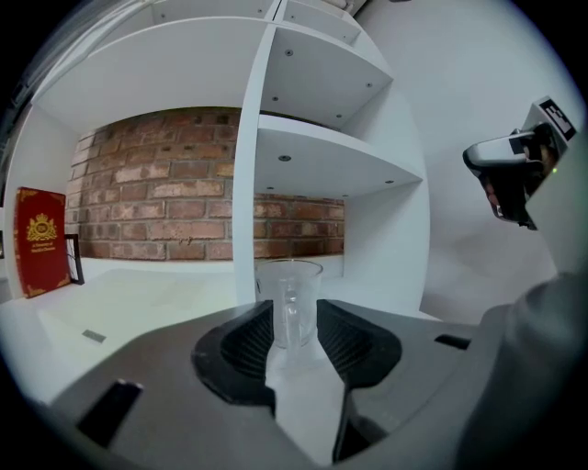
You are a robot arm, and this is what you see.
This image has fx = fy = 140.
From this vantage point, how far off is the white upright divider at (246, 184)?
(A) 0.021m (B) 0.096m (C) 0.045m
B

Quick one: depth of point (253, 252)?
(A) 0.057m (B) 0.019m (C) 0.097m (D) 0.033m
C

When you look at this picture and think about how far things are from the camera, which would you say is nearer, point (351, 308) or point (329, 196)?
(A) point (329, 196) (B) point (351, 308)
B

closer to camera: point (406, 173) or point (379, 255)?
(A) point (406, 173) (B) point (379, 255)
A

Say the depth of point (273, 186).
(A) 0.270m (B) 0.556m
A

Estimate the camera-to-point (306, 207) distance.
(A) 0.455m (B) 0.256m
A

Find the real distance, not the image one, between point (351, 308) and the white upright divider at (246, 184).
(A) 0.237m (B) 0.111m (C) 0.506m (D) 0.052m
B

